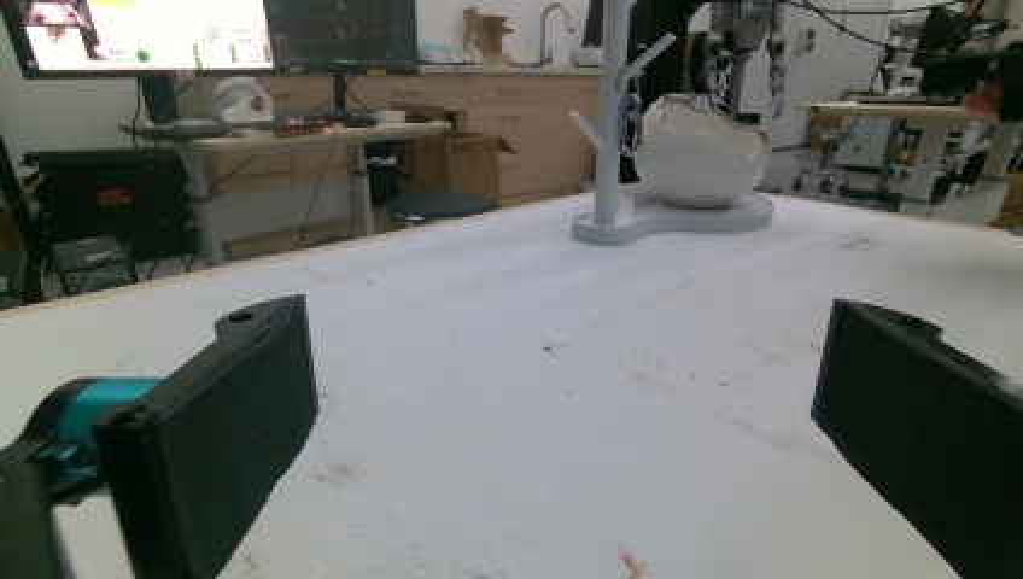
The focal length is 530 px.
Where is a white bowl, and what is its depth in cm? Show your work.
Location: (700, 158)
Opposite edges: (644, 133), (753, 184)
Span in pixels = √((753 - 644)² + (184 - 133)²) = 120 px
Actual span ≈ 11.7 cm
Distance = focal length × actual span / span in pixels = 530 × 11.7 / 120 = 51.7 cm
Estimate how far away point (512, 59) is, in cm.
324.8
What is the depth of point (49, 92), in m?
2.145
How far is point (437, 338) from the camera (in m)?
0.298
